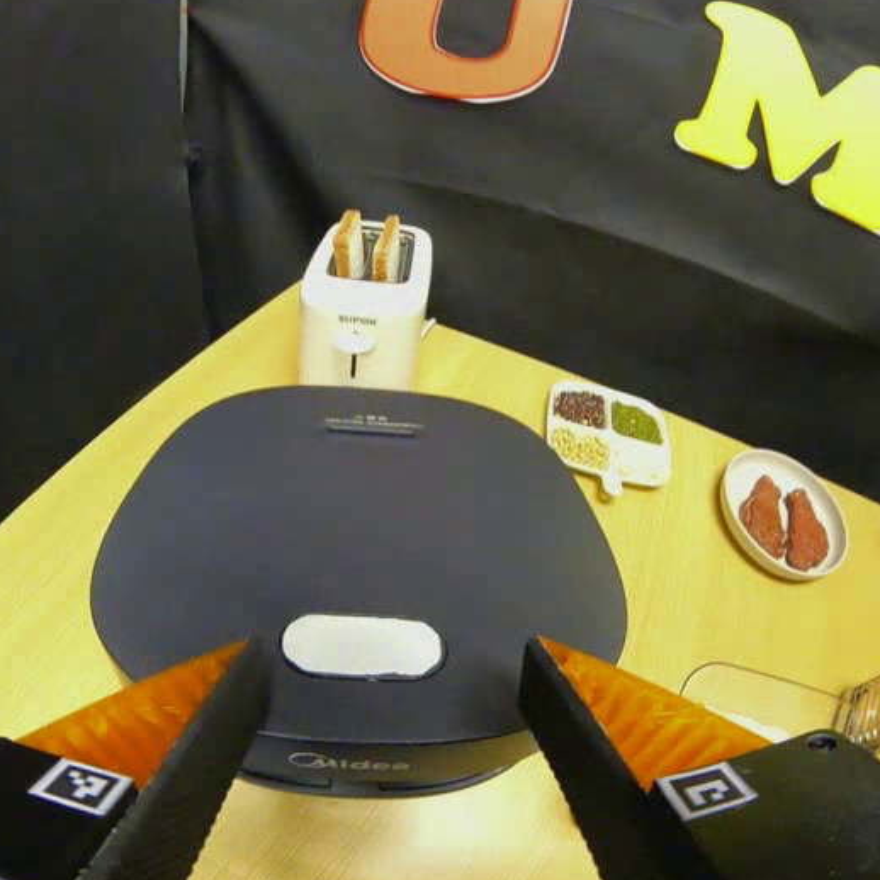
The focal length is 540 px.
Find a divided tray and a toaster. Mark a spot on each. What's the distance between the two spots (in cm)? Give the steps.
Divided tray: at (609, 432), depth: about 58.1 cm
Toaster: at (364, 298), depth: about 44.3 cm
Difference across the image: about 29.0 cm
Depth difference = 58.1 - 44.3 = 13.8 cm
Distance = sqrt(difference across the image^2 + depth difference^2) = sqrt(29.0^2 + 13.8^2) = 32.1 cm
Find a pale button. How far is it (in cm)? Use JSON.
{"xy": [362, 646], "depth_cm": 16.8}
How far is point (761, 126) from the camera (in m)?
0.47
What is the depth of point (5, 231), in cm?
54.0
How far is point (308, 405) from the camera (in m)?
0.28
